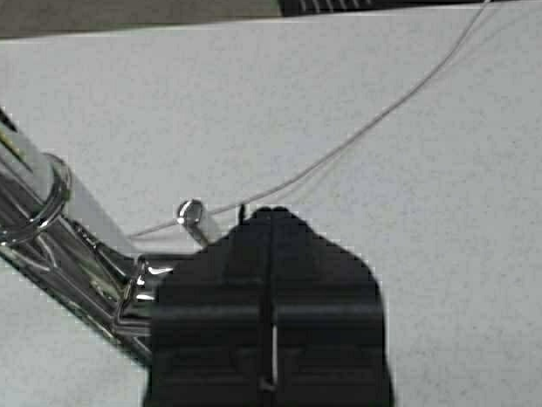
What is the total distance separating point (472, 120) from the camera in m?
0.475

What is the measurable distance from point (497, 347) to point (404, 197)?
13.5 cm

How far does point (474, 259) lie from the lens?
1.336 ft

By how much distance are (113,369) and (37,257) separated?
0.799 feet

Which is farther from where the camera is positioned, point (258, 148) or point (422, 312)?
point (258, 148)

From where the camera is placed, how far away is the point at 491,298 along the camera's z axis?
1.278 feet

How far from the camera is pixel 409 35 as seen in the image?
54.9 centimetres

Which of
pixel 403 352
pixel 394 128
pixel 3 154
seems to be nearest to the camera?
pixel 3 154

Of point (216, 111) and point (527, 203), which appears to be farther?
point (216, 111)

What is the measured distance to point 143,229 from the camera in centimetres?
48.7

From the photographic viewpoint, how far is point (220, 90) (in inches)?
22.27

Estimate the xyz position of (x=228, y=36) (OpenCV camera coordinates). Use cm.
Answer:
(-4.6, -18.2, 61.0)

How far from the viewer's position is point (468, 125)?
1.555ft

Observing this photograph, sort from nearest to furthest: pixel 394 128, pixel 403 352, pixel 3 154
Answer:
pixel 3 154
pixel 403 352
pixel 394 128

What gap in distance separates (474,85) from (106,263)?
15.36 inches

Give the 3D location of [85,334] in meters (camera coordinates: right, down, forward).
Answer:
(-0.144, 0.102, 0.443)

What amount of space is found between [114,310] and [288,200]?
0.827 ft

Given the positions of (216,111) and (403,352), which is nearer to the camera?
(403,352)

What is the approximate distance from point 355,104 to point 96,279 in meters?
0.348

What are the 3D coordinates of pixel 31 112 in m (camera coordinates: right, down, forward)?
(-0.253, -0.097, 0.603)

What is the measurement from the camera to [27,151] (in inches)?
7.55

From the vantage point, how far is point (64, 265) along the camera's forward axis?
21.0cm

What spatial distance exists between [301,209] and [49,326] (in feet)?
0.725
